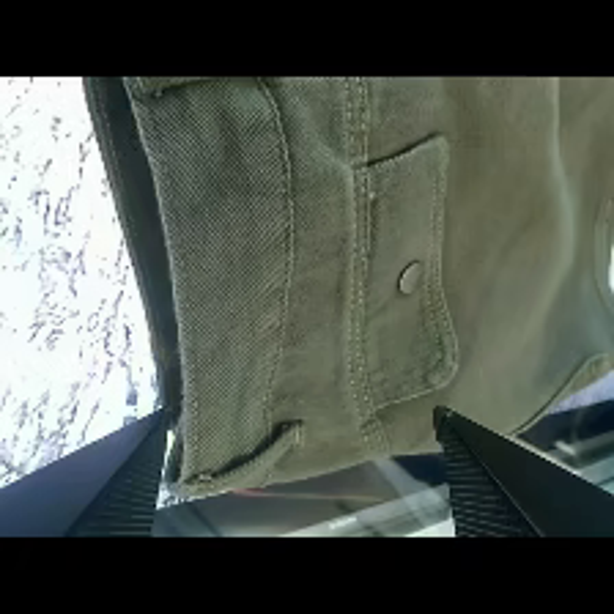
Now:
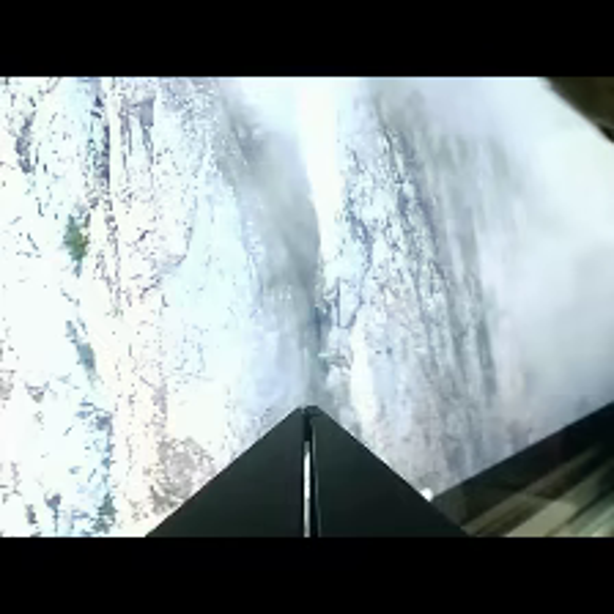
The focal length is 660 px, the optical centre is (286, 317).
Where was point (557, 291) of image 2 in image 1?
out of view
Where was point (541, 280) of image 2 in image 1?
out of view
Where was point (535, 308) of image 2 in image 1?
out of view
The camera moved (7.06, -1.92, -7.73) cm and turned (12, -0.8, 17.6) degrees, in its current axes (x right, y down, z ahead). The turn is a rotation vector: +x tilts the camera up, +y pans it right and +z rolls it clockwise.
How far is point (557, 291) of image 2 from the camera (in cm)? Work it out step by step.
Same point in image 1: out of view, so can't triangulate
Depth ≈ 63.5 cm
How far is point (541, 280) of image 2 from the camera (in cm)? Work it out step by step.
Same point in image 1: out of view, so can't triangulate
Depth ≈ 61.8 cm
